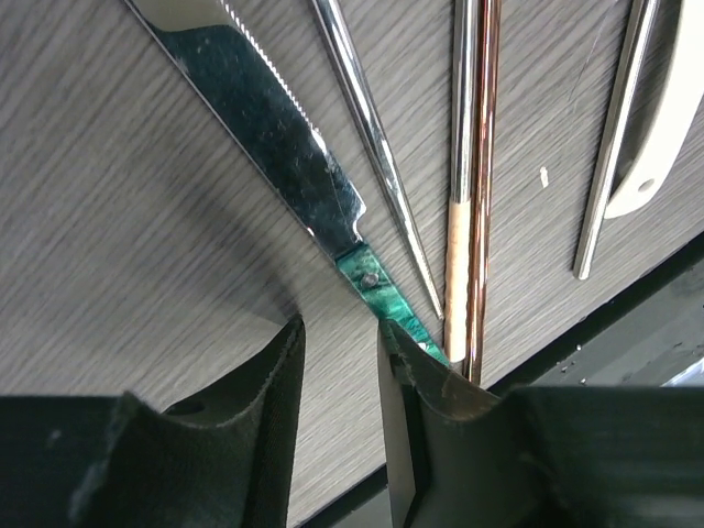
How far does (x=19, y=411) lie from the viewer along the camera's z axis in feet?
0.11

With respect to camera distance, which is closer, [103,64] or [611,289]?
[103,64]

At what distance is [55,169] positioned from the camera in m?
0.10

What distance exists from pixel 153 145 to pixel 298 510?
0.22 m

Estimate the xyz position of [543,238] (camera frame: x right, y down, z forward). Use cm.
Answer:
(7.2, -1.1, 16.3)

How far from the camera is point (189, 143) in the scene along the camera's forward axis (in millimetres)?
102

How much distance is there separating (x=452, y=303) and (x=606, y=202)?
0.215ft

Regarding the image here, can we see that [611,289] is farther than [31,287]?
Yes

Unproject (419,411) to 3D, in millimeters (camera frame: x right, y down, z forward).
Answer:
(11, 23, 69)

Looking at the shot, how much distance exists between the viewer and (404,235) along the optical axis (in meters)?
0.14

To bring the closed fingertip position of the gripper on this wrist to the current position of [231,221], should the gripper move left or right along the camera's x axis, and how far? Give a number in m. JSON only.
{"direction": "left", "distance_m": 0.030}

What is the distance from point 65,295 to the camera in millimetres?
116

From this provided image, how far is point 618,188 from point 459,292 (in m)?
0.07

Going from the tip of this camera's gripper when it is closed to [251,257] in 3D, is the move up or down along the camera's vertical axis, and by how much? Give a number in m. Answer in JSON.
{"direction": "up", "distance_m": 0.021}

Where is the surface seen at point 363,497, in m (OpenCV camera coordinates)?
(0.006, 0.141, 0.262)

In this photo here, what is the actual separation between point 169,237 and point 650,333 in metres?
0.25

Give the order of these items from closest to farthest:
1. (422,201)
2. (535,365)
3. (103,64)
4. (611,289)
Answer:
(103,64) → (422,201) → (611,289) → (535,365)

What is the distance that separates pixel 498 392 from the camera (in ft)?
0.76

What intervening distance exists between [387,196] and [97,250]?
80 millimetres

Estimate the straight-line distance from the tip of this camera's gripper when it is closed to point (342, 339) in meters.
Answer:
0.02

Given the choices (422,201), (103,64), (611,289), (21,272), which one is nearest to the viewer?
(103,64)

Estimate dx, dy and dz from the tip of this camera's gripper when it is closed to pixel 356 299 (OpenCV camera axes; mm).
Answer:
(5, -6, 3)

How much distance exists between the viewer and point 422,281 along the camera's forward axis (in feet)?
0.51

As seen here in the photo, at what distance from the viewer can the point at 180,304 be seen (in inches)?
5.13

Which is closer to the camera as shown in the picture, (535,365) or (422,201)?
(422,201)

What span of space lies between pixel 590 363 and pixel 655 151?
0.14m

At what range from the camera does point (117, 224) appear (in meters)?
0.11
